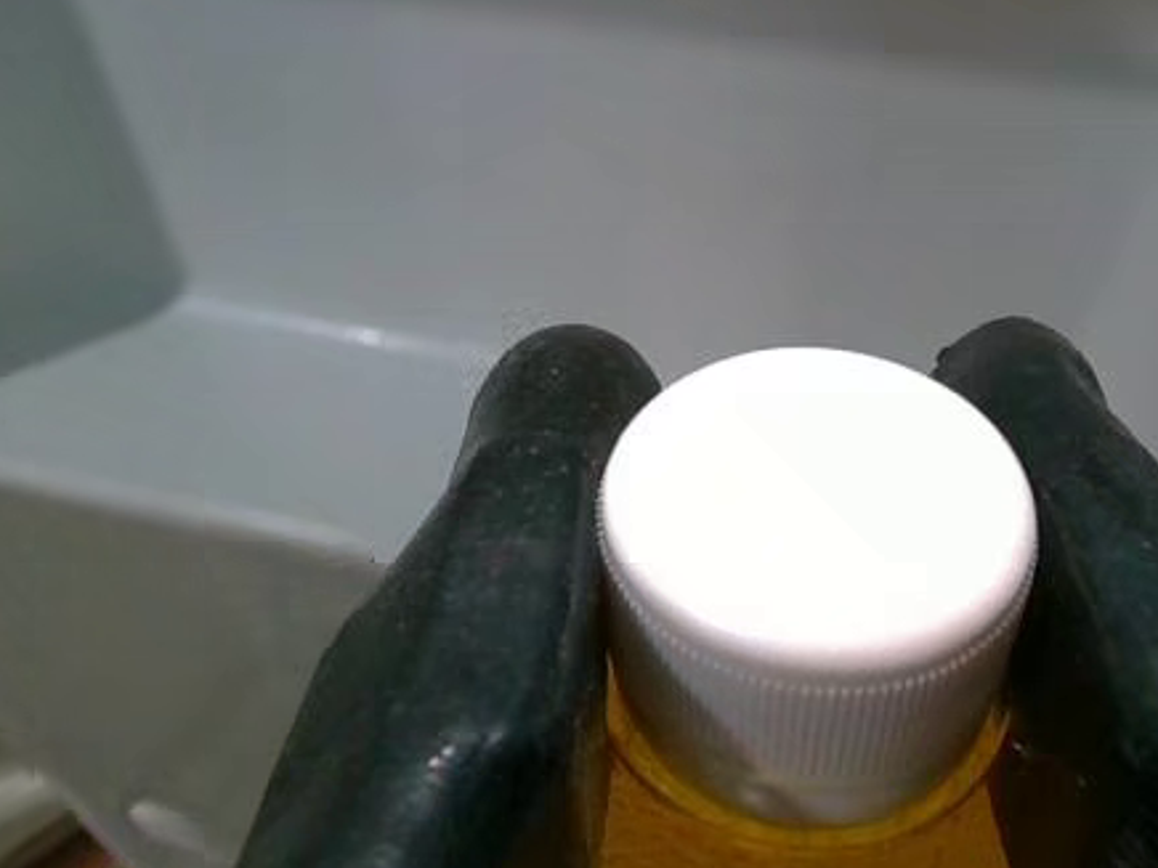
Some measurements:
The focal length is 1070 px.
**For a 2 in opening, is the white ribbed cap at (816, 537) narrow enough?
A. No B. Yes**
B

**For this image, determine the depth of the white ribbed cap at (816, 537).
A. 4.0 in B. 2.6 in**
B

